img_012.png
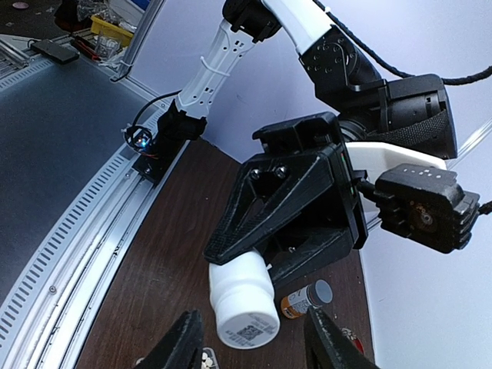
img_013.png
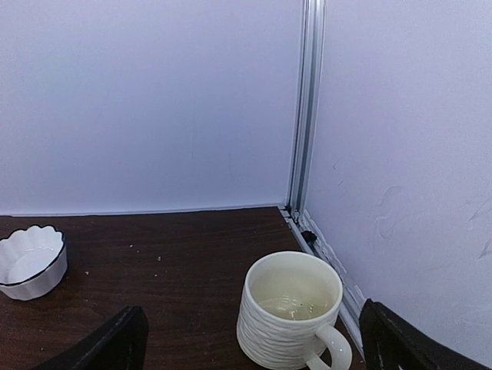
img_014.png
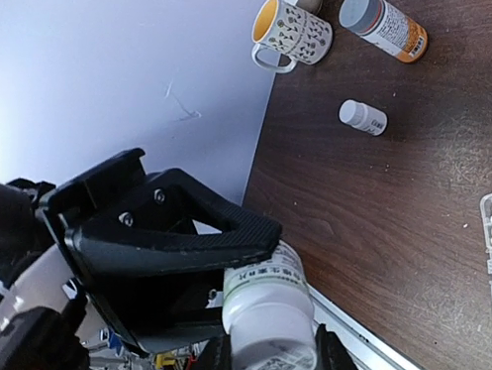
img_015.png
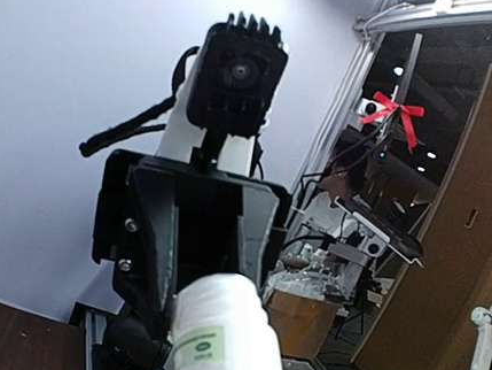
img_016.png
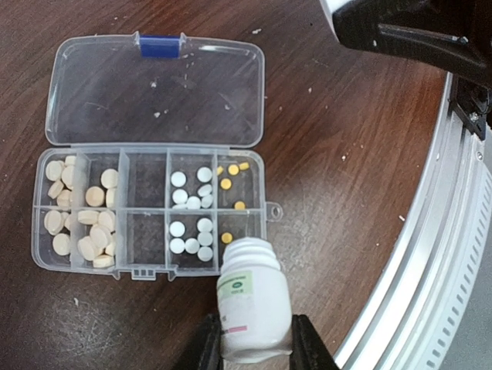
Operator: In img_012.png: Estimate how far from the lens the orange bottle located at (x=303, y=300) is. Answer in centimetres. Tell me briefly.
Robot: Somewhere near 47.1 cm.
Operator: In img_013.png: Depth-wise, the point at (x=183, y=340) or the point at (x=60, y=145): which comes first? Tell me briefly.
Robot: Should be the point at (x=183, y=340).
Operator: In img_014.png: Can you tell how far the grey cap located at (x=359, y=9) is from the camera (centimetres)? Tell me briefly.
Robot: That's 31.1 cm.
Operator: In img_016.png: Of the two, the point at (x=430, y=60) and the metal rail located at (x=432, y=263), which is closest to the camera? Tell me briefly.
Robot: It looks like the point at (x=430, y=60) is nearer.
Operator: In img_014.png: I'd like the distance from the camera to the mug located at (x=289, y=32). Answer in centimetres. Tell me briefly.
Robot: The depth is 50.1 cm.
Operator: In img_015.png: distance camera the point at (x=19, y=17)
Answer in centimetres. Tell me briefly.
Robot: Approximately 51.0 cm.
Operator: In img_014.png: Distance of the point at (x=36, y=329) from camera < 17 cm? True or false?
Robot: true
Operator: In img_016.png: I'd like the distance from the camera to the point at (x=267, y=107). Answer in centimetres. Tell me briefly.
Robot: Estimated at 16.8 cm.
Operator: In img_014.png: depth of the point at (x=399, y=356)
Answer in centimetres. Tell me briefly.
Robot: Close to 31.1 cm.
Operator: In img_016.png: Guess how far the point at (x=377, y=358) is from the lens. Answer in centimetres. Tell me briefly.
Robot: Close to 14.6 cm.
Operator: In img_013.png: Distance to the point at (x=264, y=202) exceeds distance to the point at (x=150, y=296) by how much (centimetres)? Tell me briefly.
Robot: About 25.3 cm.
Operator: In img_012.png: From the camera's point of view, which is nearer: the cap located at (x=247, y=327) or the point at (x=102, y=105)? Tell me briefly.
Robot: The cap located at (x=247, y=327) sits closer.
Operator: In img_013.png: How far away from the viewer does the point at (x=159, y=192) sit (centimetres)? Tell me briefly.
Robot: It's 48.9 cm away.
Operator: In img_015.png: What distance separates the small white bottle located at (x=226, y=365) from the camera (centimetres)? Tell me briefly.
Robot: 8.3 cm or so.
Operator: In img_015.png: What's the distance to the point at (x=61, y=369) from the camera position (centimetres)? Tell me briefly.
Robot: Around 47.1 cm.
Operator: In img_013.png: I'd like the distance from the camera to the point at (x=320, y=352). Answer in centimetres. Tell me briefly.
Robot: Looks like 21.7 cm.
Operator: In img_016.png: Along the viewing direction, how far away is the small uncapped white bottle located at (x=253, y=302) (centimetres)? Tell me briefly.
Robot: I'd estimate 8.3 cm.
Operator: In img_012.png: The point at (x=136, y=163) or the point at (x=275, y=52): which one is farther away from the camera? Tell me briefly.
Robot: I think the point at (x=275, y=52).
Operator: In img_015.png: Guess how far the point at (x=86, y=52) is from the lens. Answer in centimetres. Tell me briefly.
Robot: That's 56.5 cm.
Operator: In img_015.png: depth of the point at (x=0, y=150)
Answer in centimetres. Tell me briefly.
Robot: It's about 54.6 cm away.
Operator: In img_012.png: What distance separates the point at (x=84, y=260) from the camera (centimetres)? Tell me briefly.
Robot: 34.0 cm, roughly.
